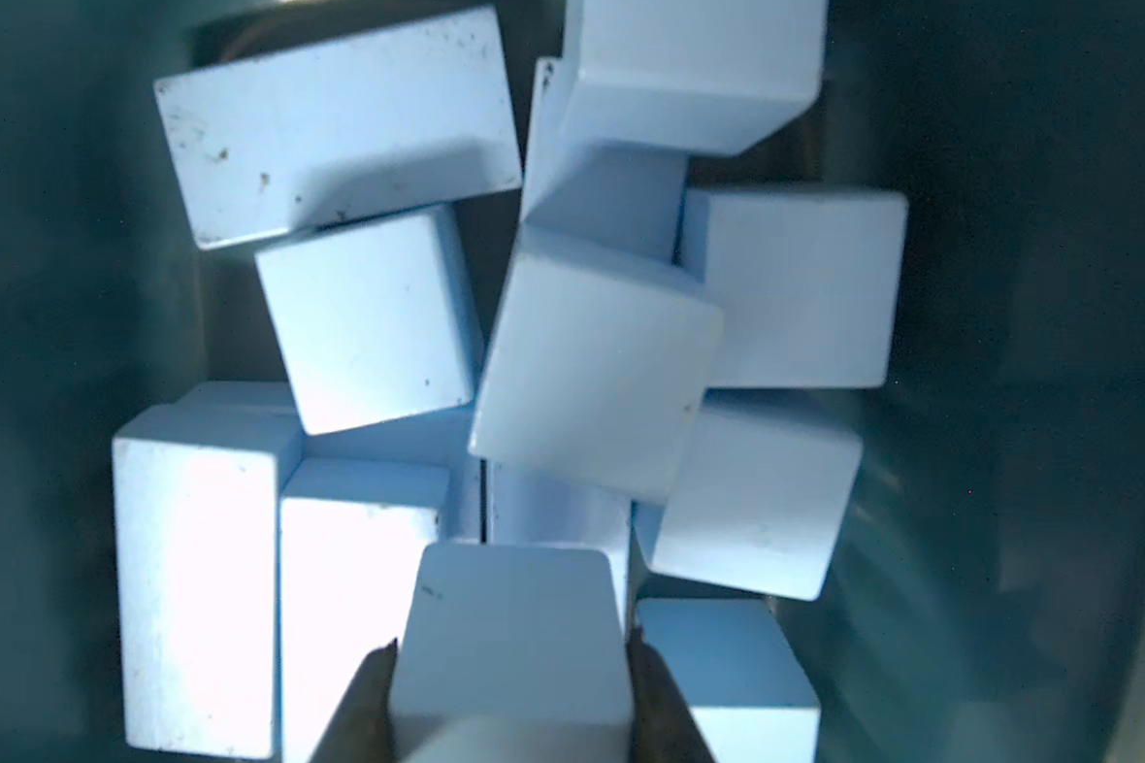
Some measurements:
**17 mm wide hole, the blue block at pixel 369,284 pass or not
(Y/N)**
N

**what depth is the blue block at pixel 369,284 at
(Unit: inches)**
4.1

